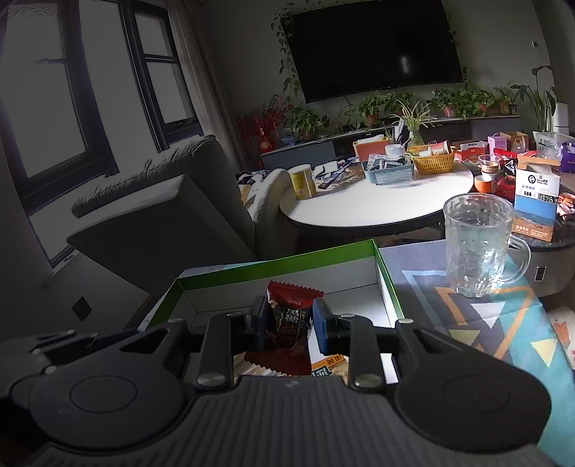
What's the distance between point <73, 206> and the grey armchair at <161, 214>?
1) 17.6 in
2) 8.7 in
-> 1
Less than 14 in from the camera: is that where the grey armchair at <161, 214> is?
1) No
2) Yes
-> 1
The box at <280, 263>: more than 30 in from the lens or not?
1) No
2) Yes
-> 1
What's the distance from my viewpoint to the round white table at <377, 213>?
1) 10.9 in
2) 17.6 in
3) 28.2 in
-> 3
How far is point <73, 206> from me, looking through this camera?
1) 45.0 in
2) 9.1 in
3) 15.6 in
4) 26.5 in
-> 4
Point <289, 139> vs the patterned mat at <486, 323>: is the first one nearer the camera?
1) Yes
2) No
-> 2
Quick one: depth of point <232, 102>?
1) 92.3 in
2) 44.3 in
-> 1
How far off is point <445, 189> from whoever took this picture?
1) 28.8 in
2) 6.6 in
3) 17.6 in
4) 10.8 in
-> 1
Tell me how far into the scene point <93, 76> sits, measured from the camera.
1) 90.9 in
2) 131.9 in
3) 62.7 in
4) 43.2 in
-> 4
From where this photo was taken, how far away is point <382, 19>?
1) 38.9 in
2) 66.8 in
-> 2
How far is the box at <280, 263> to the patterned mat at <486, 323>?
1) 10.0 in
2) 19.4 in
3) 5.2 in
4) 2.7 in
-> 1
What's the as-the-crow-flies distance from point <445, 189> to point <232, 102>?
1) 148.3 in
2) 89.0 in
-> 2
